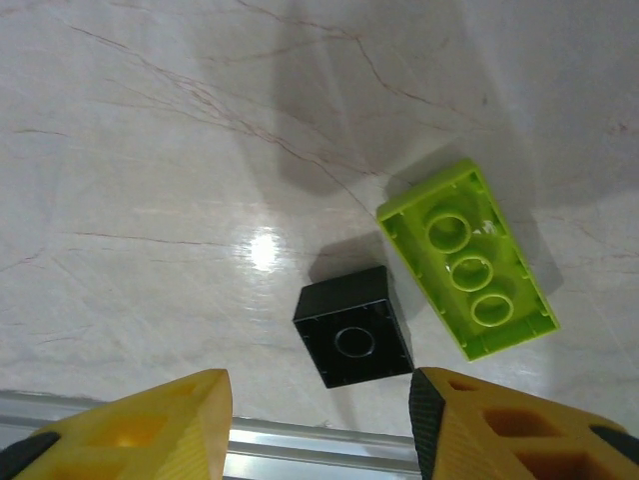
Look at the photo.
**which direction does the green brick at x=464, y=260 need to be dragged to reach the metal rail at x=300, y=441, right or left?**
left

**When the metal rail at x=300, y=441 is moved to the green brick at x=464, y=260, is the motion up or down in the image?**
up

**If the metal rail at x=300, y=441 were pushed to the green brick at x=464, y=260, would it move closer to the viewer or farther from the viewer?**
closer

